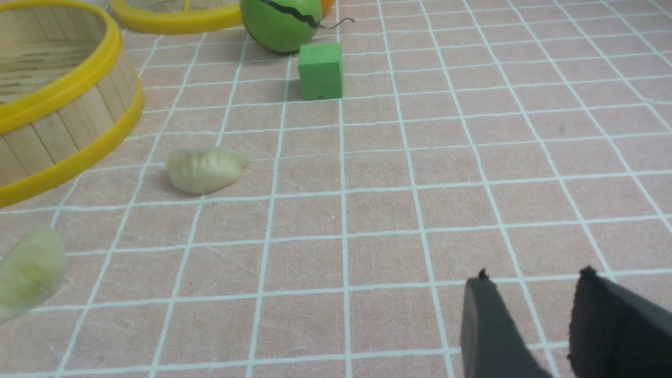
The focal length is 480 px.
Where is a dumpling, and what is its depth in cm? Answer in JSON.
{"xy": [205, 168], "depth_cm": 32.6}
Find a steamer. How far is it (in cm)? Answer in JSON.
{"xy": [69, 121], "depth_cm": 33.4}
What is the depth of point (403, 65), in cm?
43.9
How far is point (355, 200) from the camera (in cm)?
31.6
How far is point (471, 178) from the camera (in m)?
0.324
